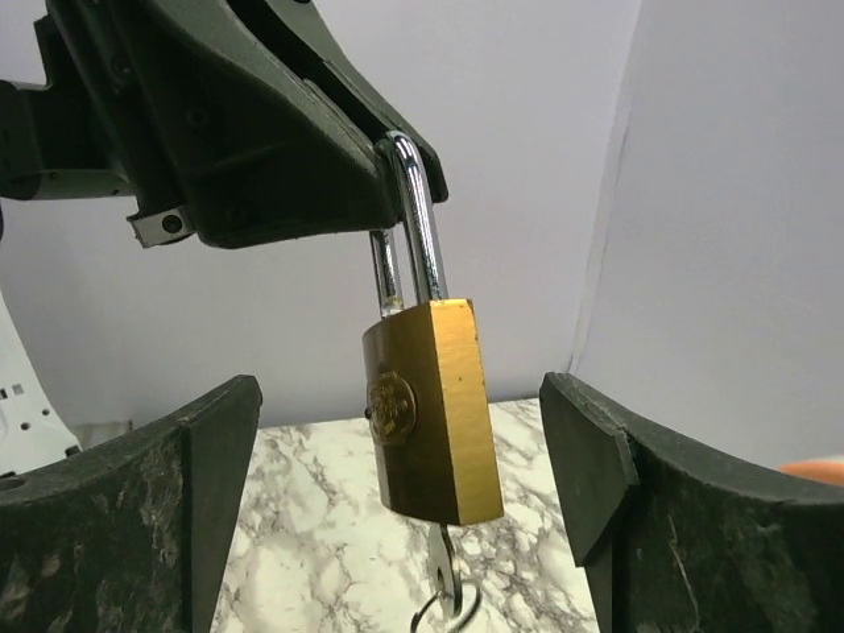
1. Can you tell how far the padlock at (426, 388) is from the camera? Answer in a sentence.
Relative to the camera, the padlock sits at a depth of 9.9 centimeters.
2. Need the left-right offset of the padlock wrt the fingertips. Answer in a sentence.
The TCP must translate sideways to align with the padlock, by 0.7 centimeters to the right.
